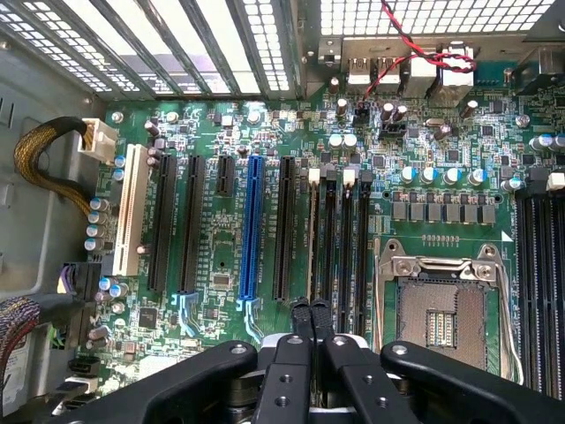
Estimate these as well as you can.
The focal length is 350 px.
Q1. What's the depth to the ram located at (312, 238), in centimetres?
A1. ~21.8 cm

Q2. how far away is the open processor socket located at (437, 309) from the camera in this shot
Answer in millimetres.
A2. ~204 mm

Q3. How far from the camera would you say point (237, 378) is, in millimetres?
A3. ~95 mm

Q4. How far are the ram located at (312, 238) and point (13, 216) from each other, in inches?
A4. ~6.7 in

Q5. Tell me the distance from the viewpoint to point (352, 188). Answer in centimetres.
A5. ~21.4 cm

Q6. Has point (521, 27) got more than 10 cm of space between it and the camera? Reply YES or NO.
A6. YES

